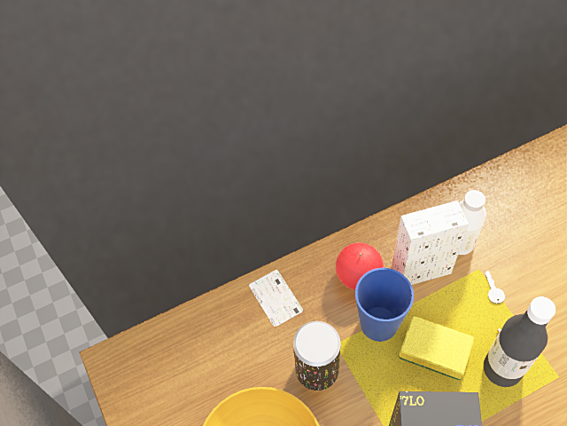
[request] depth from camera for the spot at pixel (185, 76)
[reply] 118.8 cm.
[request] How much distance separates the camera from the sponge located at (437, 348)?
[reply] 109.8 cm.
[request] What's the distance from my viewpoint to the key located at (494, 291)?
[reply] 116.9 cm.
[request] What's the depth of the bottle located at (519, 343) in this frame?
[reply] 96.7 cm.
